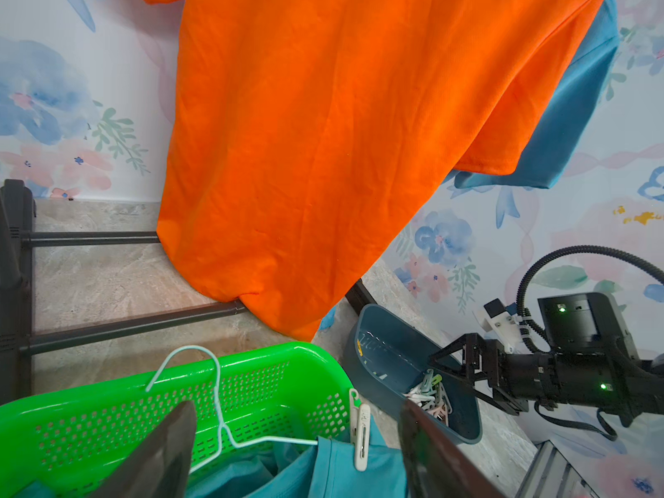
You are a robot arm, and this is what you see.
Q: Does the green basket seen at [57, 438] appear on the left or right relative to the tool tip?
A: left
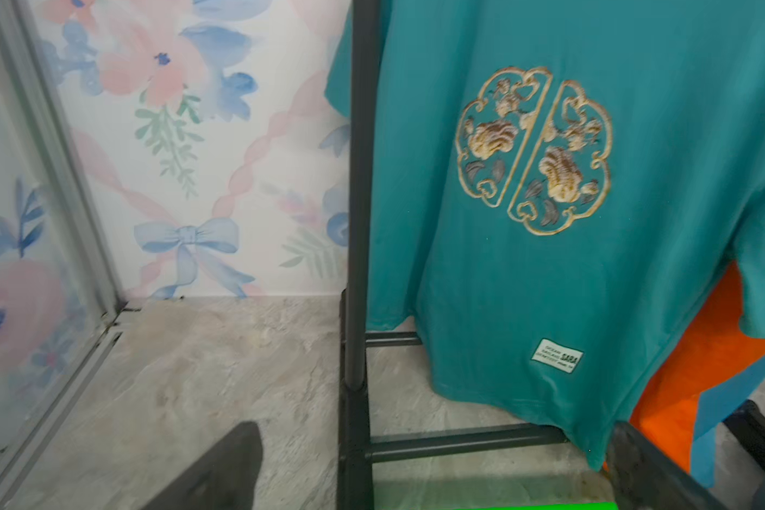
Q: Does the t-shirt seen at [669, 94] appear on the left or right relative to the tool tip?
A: right
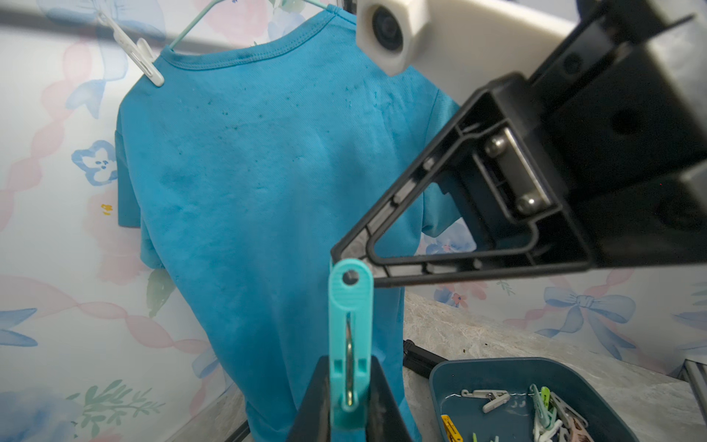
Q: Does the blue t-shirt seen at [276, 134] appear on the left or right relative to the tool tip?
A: left
